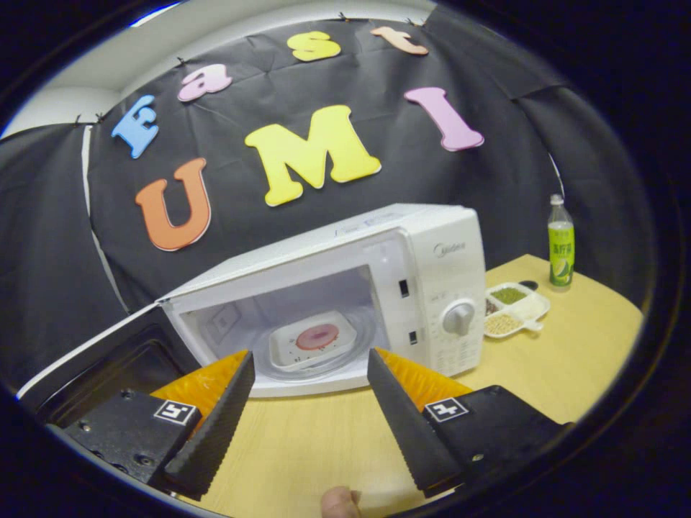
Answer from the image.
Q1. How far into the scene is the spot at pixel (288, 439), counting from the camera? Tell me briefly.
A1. Depth: 21.5 cm.

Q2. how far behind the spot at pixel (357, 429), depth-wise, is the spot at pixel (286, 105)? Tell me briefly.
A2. 33.2 cm, approximately.

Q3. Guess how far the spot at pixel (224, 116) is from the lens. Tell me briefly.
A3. 52.8 cm or so.

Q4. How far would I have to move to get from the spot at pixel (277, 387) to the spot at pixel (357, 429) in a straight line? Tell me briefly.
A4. Estimated: 15.1 cm.

